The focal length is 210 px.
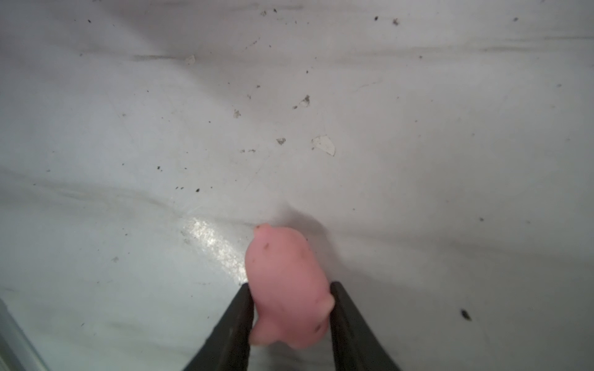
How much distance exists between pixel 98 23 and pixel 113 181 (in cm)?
10.3

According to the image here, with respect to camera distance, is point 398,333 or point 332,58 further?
point 332,58

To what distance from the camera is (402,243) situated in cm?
9.7

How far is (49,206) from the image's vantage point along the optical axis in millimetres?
123

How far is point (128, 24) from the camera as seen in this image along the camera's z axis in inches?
5.31

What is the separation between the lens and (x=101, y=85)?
0.130m

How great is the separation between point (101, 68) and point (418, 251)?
8.17 inches

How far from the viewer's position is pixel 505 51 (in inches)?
4.03

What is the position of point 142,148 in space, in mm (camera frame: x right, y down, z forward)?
(-85, -14, 120)

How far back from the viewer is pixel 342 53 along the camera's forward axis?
113 mm

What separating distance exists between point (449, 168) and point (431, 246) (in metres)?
0.035

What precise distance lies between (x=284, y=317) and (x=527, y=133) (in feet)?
0.436

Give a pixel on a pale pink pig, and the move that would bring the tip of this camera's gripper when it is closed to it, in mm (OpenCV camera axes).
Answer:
(286, 289), offset (0, -10, -15)

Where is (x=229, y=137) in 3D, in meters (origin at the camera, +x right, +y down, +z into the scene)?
(-0.033, -0.020, 0.115)

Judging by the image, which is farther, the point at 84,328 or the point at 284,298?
the point at 84,328

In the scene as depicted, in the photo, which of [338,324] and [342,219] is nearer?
[338,324]

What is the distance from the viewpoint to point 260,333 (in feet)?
0.264

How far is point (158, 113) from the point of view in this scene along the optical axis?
122mm
